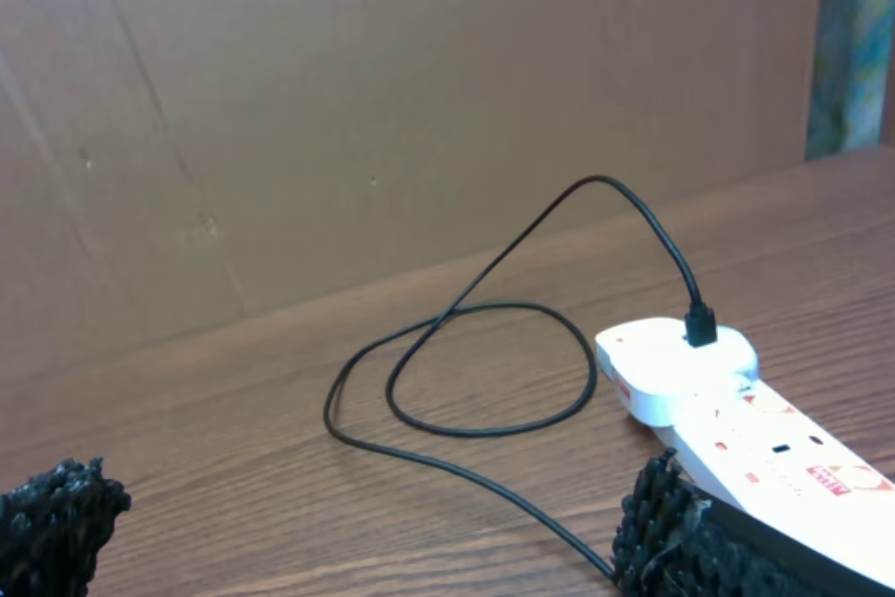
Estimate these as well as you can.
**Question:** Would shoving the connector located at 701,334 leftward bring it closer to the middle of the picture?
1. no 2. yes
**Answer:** 2. yes

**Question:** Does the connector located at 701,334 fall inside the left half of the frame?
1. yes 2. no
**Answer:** 2. no

